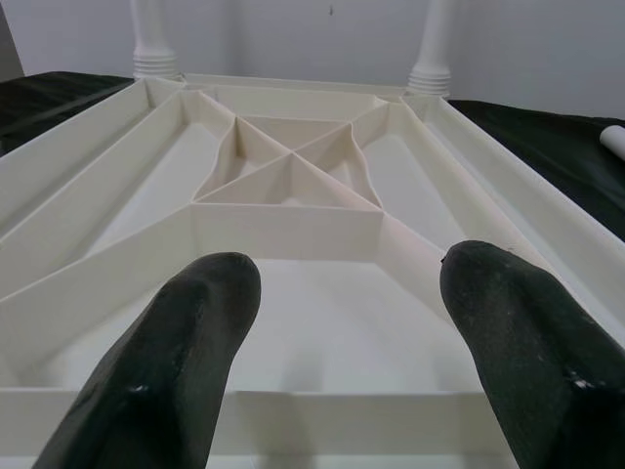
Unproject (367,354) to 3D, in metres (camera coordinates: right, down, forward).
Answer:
(0.020, 0.048, 0.156)

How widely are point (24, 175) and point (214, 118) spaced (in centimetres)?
17.4

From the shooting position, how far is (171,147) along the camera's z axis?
1.139ft

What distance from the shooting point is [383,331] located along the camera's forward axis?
168 millimetres

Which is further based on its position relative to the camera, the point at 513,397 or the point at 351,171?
the point at 351,171

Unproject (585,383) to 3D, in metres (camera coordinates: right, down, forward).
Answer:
(0.038, 0.022, 0.056)

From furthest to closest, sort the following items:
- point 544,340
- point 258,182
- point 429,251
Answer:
point 258,182 > point 429,251 > point 544,340

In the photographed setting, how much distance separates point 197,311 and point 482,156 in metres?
0.315

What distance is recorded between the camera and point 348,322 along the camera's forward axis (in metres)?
0.171

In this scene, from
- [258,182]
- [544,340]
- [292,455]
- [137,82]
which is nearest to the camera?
[544,340]

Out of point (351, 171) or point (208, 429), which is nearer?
point (208, 429)

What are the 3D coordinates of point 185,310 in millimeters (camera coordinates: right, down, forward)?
(-22, 13, 67)

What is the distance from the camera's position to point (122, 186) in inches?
10.77

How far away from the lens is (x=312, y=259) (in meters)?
0.211

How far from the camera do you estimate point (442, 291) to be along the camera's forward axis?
0.103 m

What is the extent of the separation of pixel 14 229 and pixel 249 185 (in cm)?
12.2

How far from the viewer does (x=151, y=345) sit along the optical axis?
6.1 cm

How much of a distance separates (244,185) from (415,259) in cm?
11.4

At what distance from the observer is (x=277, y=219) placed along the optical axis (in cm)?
19.7

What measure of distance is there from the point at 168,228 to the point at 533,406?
17.5 cm

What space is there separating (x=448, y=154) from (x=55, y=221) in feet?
0.814

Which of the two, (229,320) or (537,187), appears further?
(537,187)

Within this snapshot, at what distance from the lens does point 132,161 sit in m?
0.291
